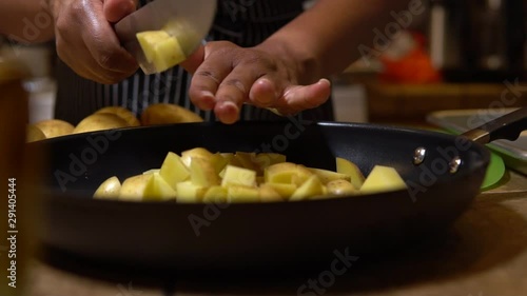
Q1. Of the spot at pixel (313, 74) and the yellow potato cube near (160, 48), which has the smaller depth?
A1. The yellow potato cube near (160, 48) is closer to the camera.

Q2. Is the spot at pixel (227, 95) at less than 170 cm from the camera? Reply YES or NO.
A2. YES

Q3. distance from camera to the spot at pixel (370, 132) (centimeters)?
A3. It's about 81.4 cm away.

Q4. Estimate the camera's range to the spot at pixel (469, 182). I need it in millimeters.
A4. 661 mm.

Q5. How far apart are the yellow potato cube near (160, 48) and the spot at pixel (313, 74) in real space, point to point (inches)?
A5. Around 10.2 in.

